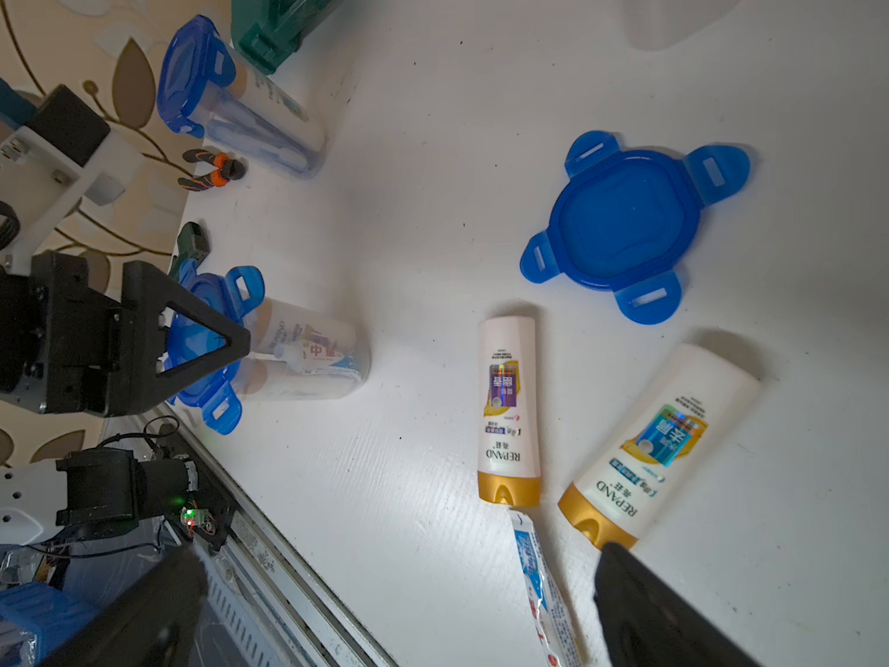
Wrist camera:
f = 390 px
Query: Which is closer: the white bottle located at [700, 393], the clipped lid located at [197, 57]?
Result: The white bottle
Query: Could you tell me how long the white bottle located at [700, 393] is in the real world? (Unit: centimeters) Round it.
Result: 12 cm
